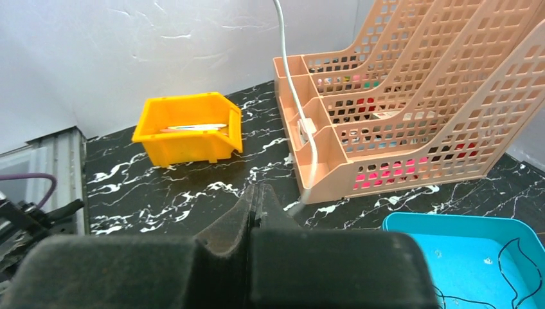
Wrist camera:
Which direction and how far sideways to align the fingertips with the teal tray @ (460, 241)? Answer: 27.9 centimeters right to line up with the teal tray @ (460, 241).
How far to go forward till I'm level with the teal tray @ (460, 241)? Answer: That'd be 7.7 centimeters.
